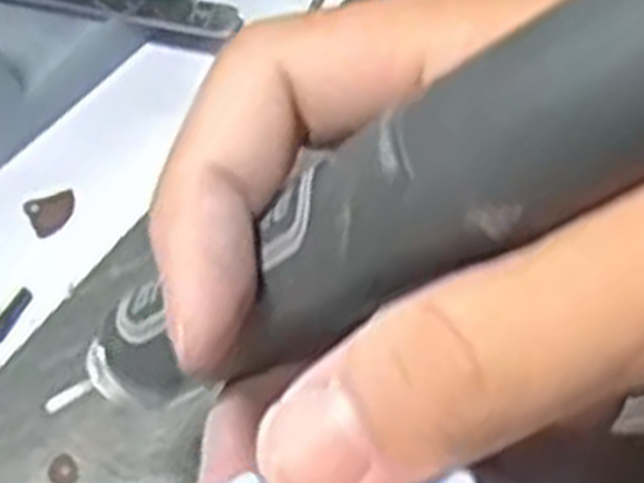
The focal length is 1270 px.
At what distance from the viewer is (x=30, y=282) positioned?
0.953 feet

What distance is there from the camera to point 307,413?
17.7cm

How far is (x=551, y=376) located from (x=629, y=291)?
0.015 meters

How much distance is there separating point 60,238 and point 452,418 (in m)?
0.149

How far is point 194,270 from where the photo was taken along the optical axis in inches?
7.25

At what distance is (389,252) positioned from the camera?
0.181 metres

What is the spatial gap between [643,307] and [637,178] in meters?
0.017

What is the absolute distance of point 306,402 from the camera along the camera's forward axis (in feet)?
0.585

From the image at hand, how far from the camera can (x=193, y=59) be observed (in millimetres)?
309

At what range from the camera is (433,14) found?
194 mm

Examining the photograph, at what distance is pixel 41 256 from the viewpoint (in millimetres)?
294

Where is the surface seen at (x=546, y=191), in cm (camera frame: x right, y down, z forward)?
(3.0, -0.7, 16.8)

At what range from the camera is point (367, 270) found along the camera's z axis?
183 mm

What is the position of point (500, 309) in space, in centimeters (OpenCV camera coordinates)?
(2.3, 0.9, 16.6)

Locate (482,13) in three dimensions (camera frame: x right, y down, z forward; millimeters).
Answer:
(24, -35, 191)
